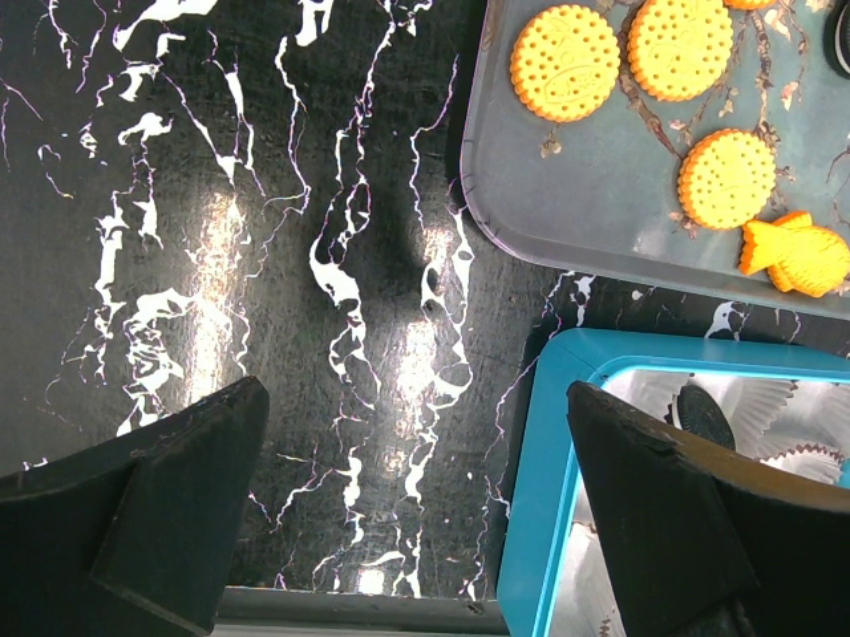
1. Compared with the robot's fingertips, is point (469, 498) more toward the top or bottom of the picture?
bottom
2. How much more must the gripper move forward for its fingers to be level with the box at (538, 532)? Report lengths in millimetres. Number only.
5
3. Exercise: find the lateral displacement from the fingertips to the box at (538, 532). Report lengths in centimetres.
right 5.7
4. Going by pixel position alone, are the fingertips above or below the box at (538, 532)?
above
